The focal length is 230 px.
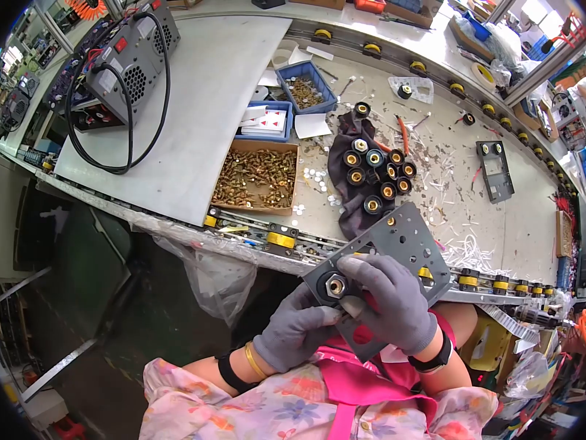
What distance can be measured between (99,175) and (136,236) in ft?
2.295

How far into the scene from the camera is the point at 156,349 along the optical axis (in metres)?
0.863

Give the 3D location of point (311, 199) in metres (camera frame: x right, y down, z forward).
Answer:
(0.036, -0.040, 0.443)

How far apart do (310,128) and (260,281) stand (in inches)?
15.00

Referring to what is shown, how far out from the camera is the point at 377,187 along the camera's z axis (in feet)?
1.399

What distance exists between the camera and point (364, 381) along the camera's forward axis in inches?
9.08

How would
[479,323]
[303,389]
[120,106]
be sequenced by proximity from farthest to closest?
[479,323], [120,106], [303,389]

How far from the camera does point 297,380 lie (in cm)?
22.4

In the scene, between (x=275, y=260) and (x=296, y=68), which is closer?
(x=275, y=260)

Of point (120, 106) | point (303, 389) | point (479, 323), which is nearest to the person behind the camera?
point (303, 389)

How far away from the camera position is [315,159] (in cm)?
46.0

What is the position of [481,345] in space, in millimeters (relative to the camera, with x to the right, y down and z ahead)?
(561, 385, 412)

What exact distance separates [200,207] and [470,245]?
24.14 inches

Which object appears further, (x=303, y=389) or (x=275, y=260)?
(x=275, y=260)

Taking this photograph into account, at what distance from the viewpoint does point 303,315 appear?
0.237 meters

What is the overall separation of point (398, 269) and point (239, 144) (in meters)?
0.375

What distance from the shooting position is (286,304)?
0.271 m

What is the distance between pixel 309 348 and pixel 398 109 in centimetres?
56.3

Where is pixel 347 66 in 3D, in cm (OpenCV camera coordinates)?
(14.6, -41.9, 49.9)

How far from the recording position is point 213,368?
0.243 metres

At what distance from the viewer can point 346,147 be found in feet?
1.490

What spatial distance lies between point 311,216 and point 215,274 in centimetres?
28.4
